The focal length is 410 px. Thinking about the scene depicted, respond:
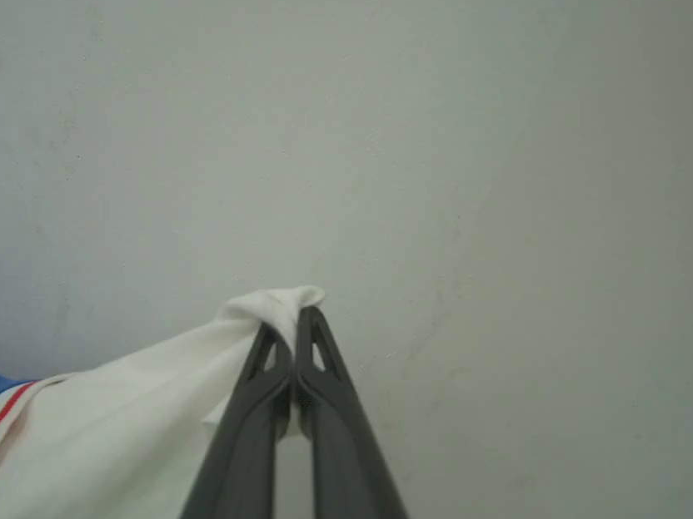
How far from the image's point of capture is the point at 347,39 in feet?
0.746

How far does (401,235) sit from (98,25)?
0.200m

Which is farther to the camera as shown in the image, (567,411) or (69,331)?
(567,411)

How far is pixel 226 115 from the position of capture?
219mm

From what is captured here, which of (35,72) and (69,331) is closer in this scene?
(35,72)

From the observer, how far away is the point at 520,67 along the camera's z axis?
24.8 centimetres

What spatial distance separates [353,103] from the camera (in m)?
0.225

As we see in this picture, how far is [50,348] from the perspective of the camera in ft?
0.784

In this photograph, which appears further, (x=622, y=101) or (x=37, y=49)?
(x=622, y=101)

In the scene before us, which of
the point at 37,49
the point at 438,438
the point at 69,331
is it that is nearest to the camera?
the point at 37,49

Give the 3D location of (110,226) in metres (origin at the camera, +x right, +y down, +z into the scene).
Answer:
(-0.138, -0.019, 0.225)

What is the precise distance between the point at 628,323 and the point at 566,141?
0.390 ft

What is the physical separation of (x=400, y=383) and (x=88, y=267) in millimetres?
204

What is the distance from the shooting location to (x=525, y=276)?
0.256m

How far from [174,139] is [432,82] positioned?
14.8 centimetres

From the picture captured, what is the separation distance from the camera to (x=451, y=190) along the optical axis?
0.241 metres

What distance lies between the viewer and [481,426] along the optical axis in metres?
0.276

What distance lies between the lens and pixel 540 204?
24.9 centimetres

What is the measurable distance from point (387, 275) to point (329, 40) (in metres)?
0.135

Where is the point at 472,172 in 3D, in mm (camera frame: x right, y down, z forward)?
(69, -49, 241)

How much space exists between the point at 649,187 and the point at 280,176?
0.709ft

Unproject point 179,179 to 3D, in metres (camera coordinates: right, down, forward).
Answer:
(-0.095, -0.045, 0.224)

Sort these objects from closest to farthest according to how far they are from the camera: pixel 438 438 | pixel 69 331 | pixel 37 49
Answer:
1. pixel 37 49
2. pixel 69 331
3. pixel 438 438
